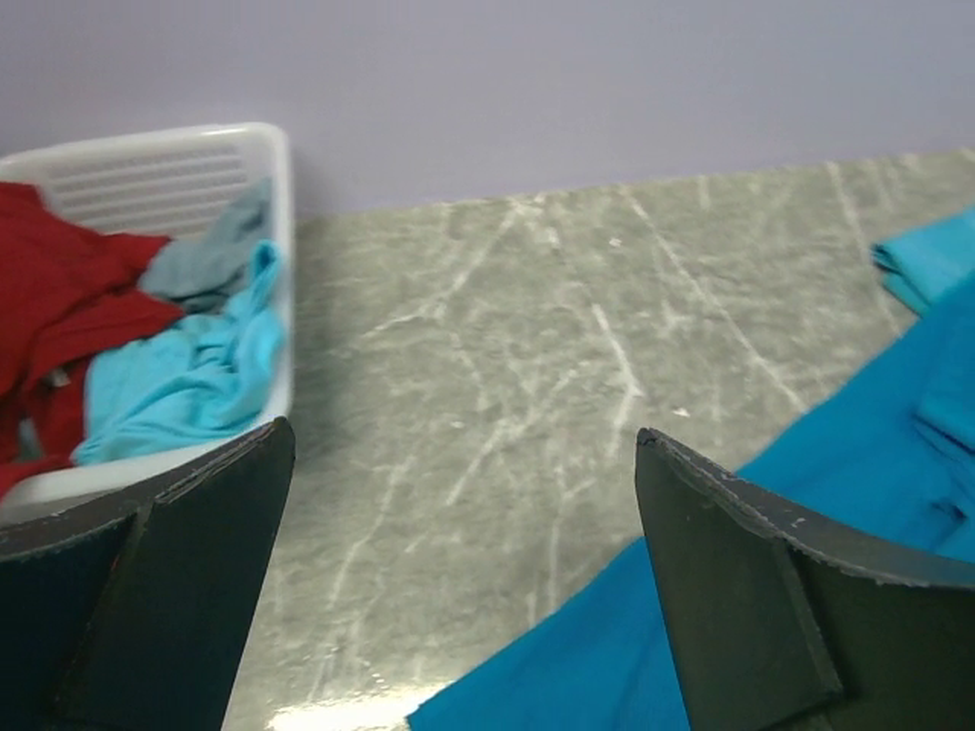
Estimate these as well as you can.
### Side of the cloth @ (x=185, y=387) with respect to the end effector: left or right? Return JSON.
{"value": "left"}

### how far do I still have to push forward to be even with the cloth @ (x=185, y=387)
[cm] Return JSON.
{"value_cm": 13.8}

